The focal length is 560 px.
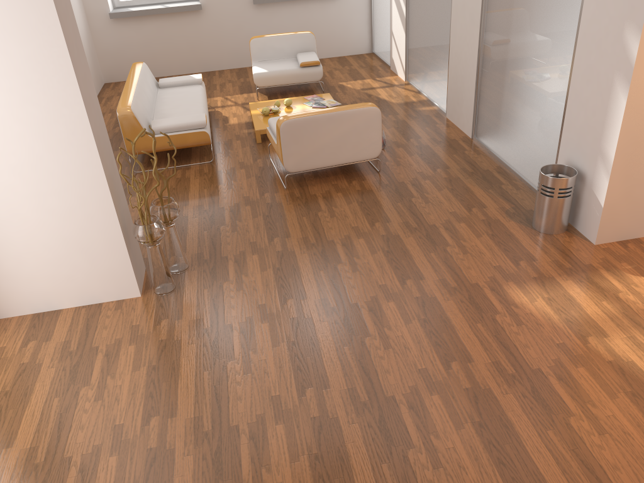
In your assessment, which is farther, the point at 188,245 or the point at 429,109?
the point at 429,109

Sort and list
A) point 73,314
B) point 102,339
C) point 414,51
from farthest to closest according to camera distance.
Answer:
point 414,51 > point 73,314 > point 102,339

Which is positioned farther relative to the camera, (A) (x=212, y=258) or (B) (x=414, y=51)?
(B) (x=414, y=51)

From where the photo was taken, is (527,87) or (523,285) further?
(527,87)

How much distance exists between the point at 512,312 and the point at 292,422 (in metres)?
1.50

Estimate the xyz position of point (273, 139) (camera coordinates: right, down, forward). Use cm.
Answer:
(-44, -94, 513)

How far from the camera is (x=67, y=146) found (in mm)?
3169

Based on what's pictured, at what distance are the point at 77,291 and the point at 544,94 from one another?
3684 millimetres

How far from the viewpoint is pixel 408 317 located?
3388 millimetres

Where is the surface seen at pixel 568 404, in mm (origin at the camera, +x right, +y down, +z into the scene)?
(1211, 800, 2744)

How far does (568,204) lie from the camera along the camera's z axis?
3.96 meters

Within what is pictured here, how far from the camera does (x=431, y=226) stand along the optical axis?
428cm

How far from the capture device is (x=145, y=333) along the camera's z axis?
11.3 feet

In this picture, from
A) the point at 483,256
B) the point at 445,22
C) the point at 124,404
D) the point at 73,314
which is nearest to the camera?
the point at 124,404

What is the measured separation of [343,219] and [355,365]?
164cm

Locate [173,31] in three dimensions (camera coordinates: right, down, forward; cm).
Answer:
(-226, -318, 846)

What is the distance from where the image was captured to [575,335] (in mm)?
3154

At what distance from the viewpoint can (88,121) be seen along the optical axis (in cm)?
312

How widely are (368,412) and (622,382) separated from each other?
1.30 meters

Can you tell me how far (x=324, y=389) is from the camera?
2933 mm

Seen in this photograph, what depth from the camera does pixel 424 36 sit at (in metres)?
6.67

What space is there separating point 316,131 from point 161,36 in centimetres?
491

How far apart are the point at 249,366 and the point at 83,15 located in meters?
6.97
